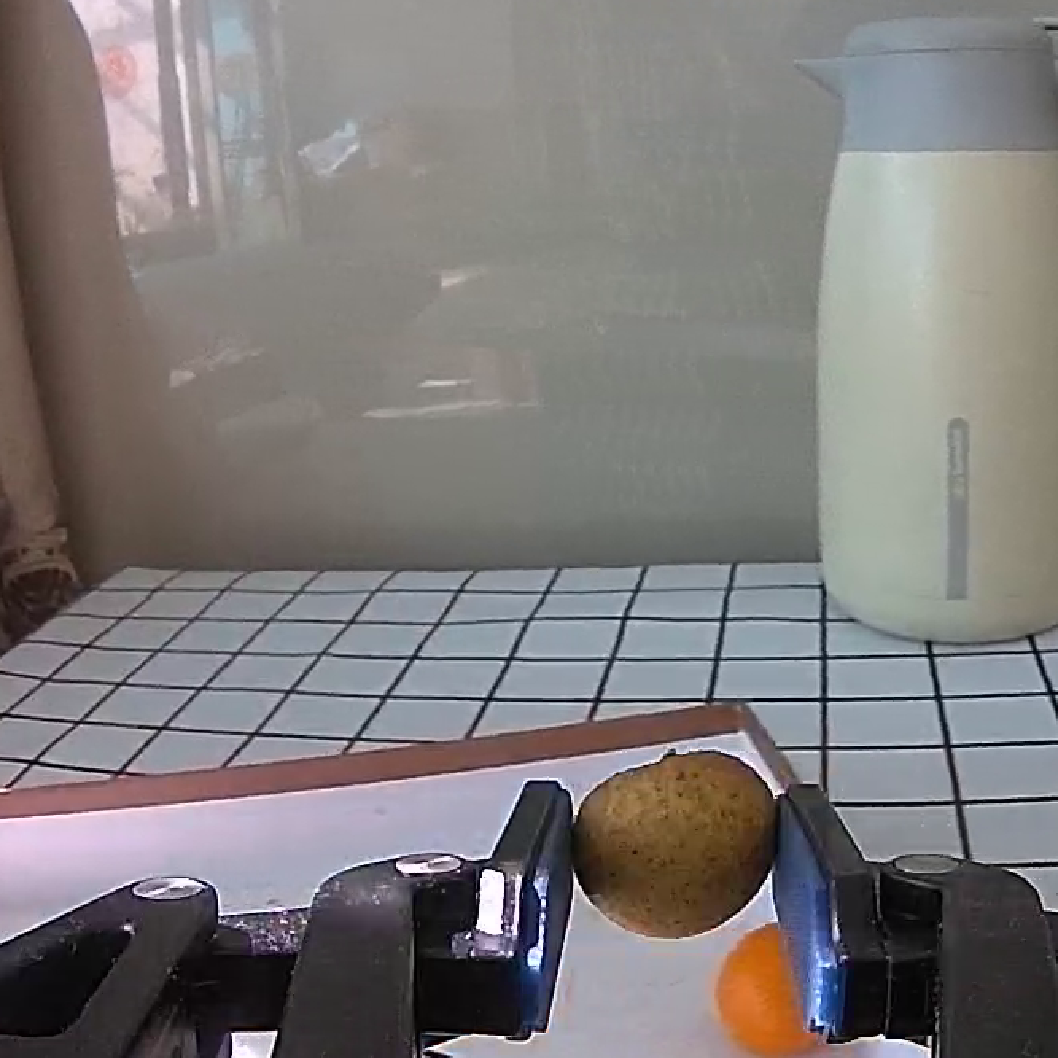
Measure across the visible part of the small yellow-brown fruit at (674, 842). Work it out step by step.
Physical size ≈ 2.3 cm
Opposite edges: (674, 753), (674, 937)
Size in pixels = 937 − 753 = 184 px
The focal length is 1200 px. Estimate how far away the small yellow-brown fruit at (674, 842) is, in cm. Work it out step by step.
Distance = focal length × physical size / size in pixels = 1200 × 2.3 / 184 = 15.0 cm
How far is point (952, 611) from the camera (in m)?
0.507
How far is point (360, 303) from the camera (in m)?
0.648
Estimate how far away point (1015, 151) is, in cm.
46.1
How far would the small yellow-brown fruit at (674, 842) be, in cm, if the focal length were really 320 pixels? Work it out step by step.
Distance = focal length × physical size / size in pixels = 320 × 2.3 / 184 = 4.0 cm
